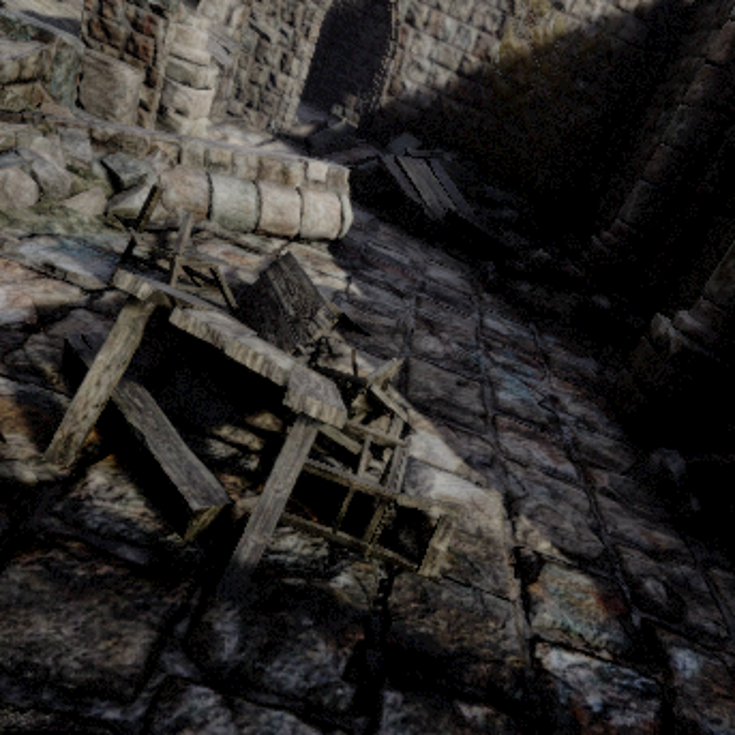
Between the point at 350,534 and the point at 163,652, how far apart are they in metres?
1.52

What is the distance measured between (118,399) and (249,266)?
4.09 meters

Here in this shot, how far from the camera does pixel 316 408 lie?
3876 mm

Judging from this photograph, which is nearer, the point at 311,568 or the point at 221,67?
the point at 311,568

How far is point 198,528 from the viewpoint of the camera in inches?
148

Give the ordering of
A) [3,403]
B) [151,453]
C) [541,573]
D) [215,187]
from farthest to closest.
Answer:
[215,187] > [541,573] > [3,403] > [151,453]

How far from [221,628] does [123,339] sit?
5.62ft

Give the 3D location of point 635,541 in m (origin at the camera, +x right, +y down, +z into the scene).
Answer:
(2.29, 1.50, 5.60)

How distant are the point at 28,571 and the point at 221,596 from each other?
2.95 ft

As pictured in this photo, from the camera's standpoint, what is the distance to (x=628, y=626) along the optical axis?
445cm

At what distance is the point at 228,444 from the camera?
187 inches

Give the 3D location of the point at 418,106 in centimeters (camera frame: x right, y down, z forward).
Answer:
(121, -583, 1647)

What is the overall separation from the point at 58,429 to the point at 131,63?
30.0 feet

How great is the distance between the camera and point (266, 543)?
3609 millimetres

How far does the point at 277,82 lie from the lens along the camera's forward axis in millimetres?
16631

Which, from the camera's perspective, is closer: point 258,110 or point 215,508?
point 215,508

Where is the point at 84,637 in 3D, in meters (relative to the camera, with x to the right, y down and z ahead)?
(-1.25, 1.21, 2.99)

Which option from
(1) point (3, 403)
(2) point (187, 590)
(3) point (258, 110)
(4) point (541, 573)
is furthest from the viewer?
(3) point (258, 110)

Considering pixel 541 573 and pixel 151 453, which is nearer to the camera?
pixel 151 453

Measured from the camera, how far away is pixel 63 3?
13304 millimetres

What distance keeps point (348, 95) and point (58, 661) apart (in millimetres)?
24963

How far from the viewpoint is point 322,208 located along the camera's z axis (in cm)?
959

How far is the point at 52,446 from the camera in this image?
13.0ft
